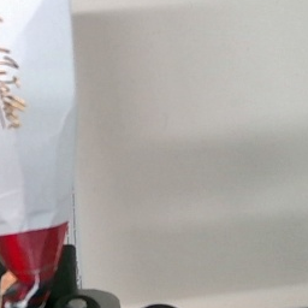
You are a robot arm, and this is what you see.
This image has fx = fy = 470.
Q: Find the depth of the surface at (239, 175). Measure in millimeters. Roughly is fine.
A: approx. 296mm
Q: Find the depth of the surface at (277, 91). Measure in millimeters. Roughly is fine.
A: approx. 289mm
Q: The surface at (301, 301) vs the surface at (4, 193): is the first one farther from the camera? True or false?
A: true
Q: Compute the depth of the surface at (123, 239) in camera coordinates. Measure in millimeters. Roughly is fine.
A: approx. 289mm
